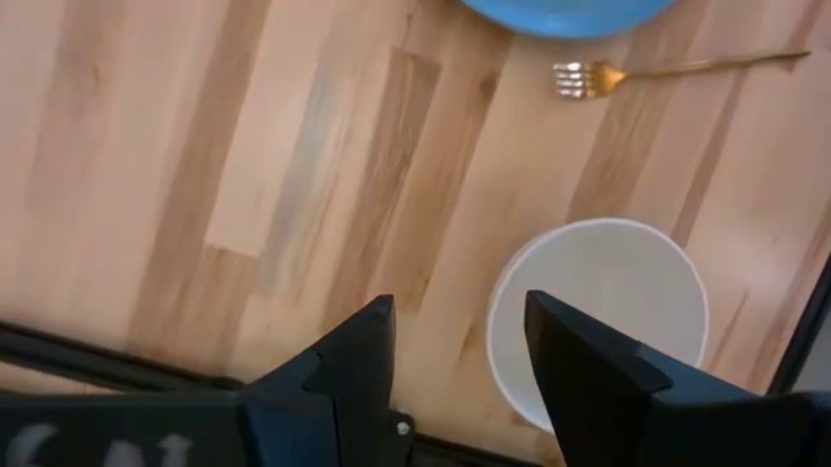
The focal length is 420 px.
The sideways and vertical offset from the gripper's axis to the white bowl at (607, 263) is 14 cm to the right and 8 cm down.
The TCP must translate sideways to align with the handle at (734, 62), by 24 cm to the right.
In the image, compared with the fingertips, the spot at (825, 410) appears lower.
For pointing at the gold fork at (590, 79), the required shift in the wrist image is up.
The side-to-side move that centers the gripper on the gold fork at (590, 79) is 12 cm to the right.
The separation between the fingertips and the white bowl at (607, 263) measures 27 cm.
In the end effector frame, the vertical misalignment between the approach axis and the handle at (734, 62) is 7 cm up.
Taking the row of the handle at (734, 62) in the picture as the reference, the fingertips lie below it.
